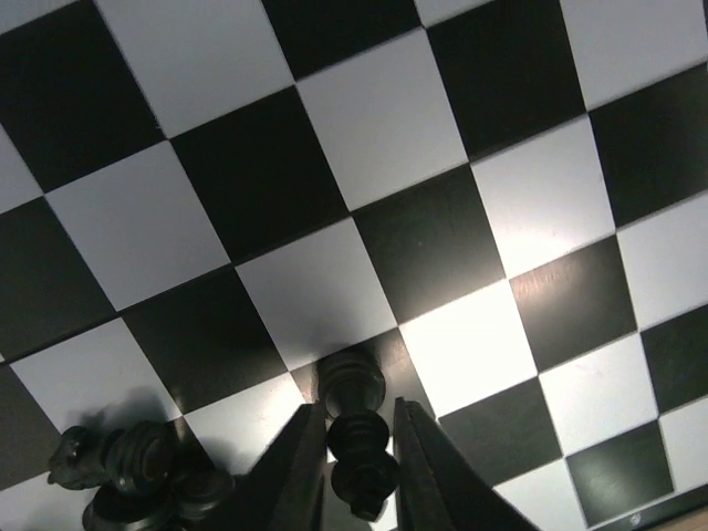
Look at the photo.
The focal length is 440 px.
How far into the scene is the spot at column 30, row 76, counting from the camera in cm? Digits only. 9.3
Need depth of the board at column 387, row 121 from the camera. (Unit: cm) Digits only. 10.2
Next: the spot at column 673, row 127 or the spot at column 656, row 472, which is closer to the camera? spot at column 673, row 127
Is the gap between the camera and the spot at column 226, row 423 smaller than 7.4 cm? no
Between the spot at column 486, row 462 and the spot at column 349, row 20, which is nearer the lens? spot at column 349, row 20
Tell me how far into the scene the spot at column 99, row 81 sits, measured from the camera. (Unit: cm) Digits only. 9.4
